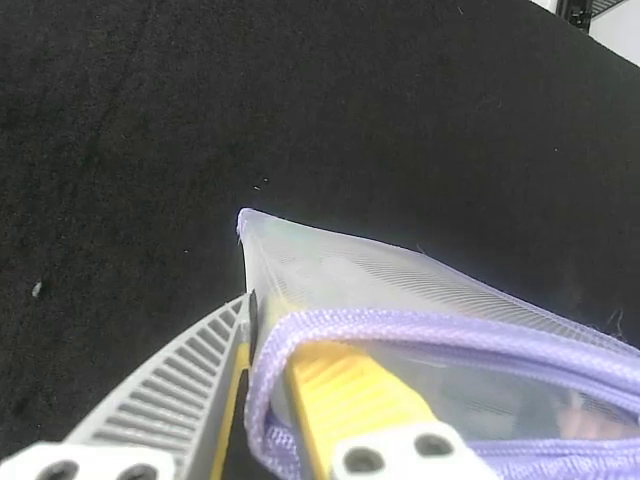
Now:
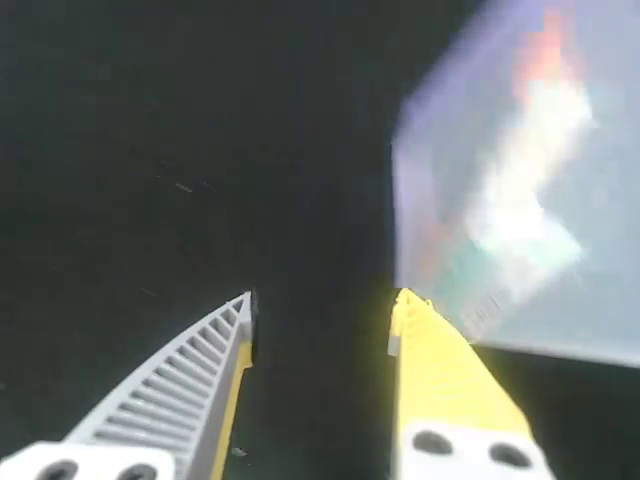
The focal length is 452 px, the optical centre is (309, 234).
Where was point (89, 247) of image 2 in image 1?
[161, 203]
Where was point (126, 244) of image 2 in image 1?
[192, 211]
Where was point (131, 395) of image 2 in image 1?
on the gripper
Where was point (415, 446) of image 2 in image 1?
on the gripper
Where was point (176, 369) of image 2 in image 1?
on the gripper
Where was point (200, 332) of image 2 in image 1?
on the gripper
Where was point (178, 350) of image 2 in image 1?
on the gripper
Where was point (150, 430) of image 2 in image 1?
on the gripper
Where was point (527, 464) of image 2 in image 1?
on the gripper
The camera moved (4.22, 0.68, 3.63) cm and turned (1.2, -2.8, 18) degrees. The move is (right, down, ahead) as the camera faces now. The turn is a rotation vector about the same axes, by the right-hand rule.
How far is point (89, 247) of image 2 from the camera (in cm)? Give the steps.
In image 1: (161, 203)
Lens distortion: small
Without the rotation = (161, 203) rotated by (-1.2, 2.8, -18) degrees = (184, 256)
Shift in x = 184 - 89 = 95 px
Pixels from centre = 184 - 309 = -125 px
Depth = (focal length * move right - pixels from centre * move ahead) / shift = (452 * 4.22 - (-125) * 3.63) / 95 = (1907.44 - (-453.75)) / 95 = 2361.19 / 95 = 24.9 cm
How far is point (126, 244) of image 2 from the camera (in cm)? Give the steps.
In image 1: (192, 211)
Lens distortion: small
Without the rotation = (192, 211) rotated by (-1.2, 2.8, -18) degrees = (215, 254)
Shift in x = 215 - 126 = 89 px
Pixels from centre = 215 - 309 = -94 px
Depth = (focal length * move right - pixels from centre * move ahead) / shift = (452 * 4.22 - (-94) * 3.63) / 89 = (1907.44 - (-341.22)) / 89 = 2248.66 / 89 = 25.3 cm
